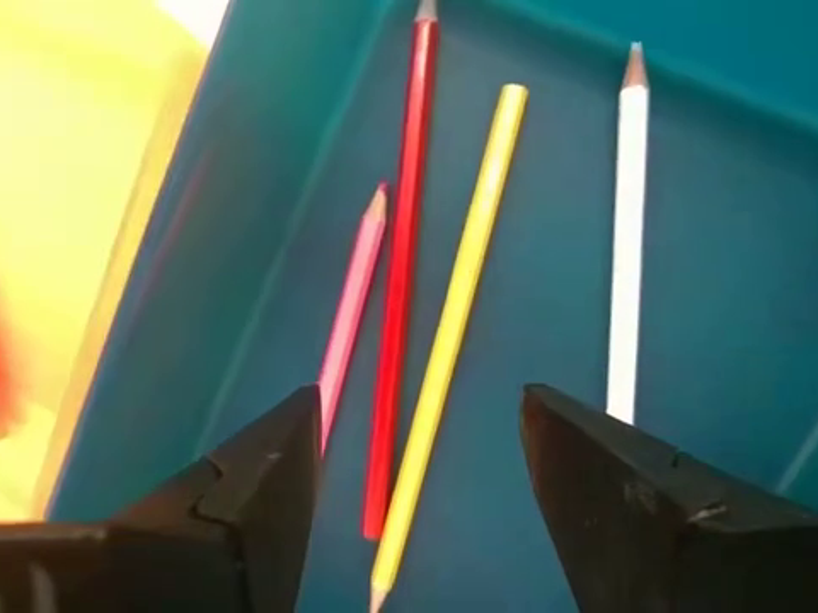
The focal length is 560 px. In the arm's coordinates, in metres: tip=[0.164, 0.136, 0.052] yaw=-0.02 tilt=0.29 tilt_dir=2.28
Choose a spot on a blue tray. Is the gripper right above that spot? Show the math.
Blue tray: at (776, 256)
Spot straight below the gripper: (441, 342)
Gap right in the picture ~ 0.091 m
Gap up in the picture ~ 0.027 m
Picture right, in the arm's axes = (cos(yaw), sin(yaw)) = (cos(-0.02), sin(-0.02)) = (1.000, -0.020)
Picture up, in the arm's axes = (-sin(yaw), cos(yaw)) = (0.020, 1.000)
Move = gap right * picture right + gap up * picture up = 0.091 * (1.000, -0.020) + 0.027 * (0.020, 1.000) = (0.092, 0.025) m
Goal = tip + move = (0.164, 0.136) + (0.092, 0.025) = (0.256, 0.161) m
Distance to move = sqrt(0.092**2 + 0.025**2) = 0.095 m
Lined up (within 0.02 m)? 0.095 >= 0.02, so no
